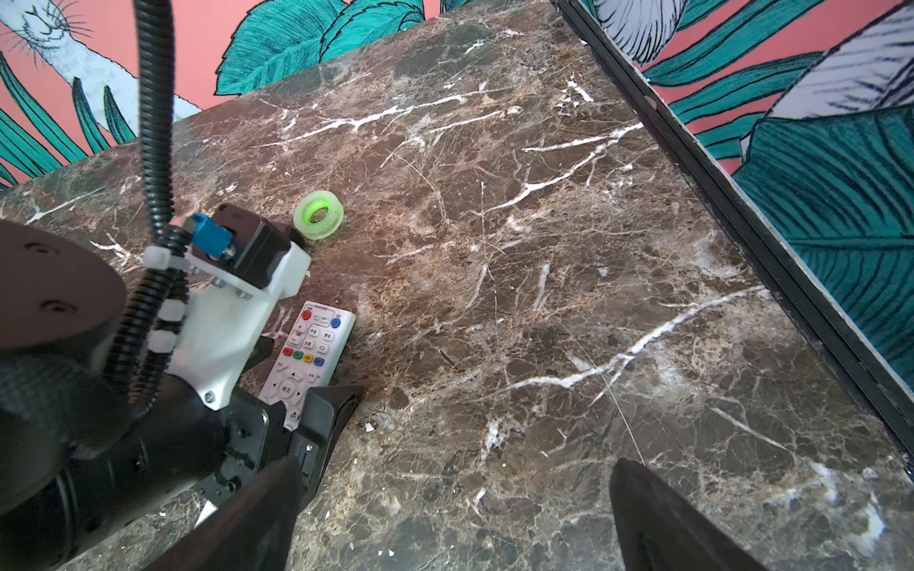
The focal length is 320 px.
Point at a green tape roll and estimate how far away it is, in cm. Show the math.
Pixel: (315, 231)
Endpoints: (301, 232), (336, 197)
Span in the image = √((336 - 301)² + (232 - 197)²) = 49 px
Actual span ≈ 5.0 cm
Distance from the camera = focal length × actual span / span in the image = 320 × 5.0 / 49 = 32.7 cm
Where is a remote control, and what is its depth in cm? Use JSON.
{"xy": [306, 363], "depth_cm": 26.6}
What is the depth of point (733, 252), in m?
0.252
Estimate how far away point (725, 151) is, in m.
0.325
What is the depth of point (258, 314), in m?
0.172
